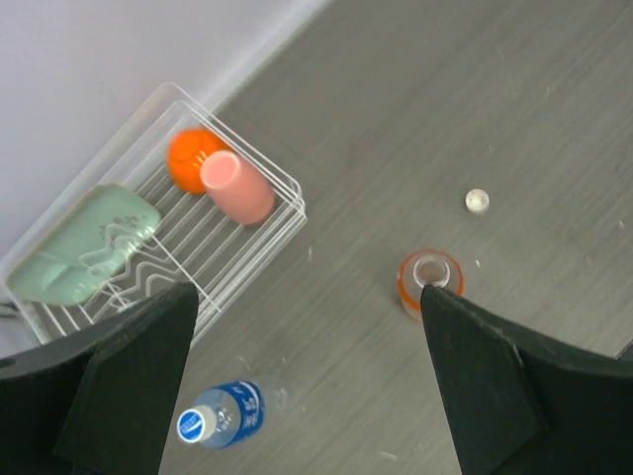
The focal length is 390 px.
Query: What distance separates the surface at (318, 460) from the camera? (in cm)
Result: The depth is 51.9 cm.
Query: Tell me by how much the surface at (15, 207) is farther from the camera than the surface at (532, 277). (in cm)
Result: Approximately 10.3 cm.
Query: which is nearer, the surface at (15, 342) or the surface at (332, 374)
Result: The surface at (332, 374) is closer to the camera.
Query: how far away is the surface at (318, 460) from the surface at (532, 277)
(in cm)
Result: roughly 37.6 cm
Query: Under 80 cm from the camera, the surface at (329, 98)?
Result: yes
Query: Using depth, how far is the surface at (329, 98) from the surface at (332, 374)? (in cm)
Result: Just about 44.2 cm.
Query: What's the camera depth reading for the surface at (20, 202)? (in cm)
Result: 61.5 cm, roughly.
